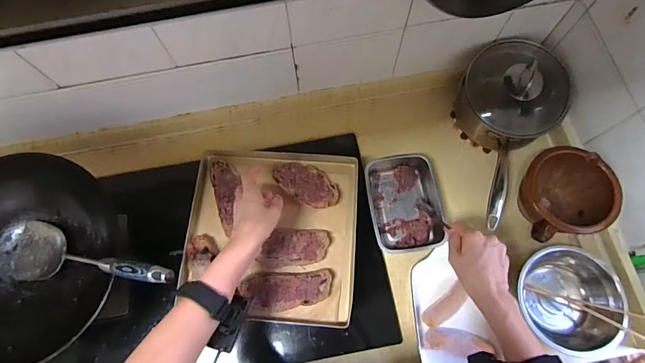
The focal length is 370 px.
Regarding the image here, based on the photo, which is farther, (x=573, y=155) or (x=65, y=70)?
(x=573, y=155)

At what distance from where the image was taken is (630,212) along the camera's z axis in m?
0.610

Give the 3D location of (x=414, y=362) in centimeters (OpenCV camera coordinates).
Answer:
(16.0, 31.5, 63.6)

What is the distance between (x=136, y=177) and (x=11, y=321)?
299 millimetres

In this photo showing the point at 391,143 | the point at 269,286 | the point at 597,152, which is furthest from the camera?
the point at 391,143

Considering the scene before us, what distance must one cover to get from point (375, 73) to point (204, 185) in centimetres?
39.4

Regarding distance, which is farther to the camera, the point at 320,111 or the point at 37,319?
the point at 320,111

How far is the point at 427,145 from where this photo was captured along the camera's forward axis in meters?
0.787

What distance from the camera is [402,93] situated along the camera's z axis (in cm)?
76.3

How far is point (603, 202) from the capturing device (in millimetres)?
631

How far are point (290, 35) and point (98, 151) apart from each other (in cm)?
48.7

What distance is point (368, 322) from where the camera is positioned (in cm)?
65.5

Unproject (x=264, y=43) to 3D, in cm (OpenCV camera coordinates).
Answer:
(-9.5, -22.7, 60.2)

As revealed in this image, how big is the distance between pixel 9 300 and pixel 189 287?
1.278ft

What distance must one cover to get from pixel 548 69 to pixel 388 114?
294mm

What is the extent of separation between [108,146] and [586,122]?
0.937 meters

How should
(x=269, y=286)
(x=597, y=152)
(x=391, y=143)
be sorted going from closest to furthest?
(x=269, y=286), (x=597, y=152), (x=391, y=143)

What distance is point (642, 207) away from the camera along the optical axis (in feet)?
1.926

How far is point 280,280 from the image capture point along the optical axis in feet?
1.880

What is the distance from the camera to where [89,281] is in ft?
2.039

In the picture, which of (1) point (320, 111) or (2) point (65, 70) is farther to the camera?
(1) point (320, 111)

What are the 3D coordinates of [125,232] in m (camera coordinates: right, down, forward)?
(-0.378, 0.099, 0.700)

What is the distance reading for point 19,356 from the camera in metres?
0.553
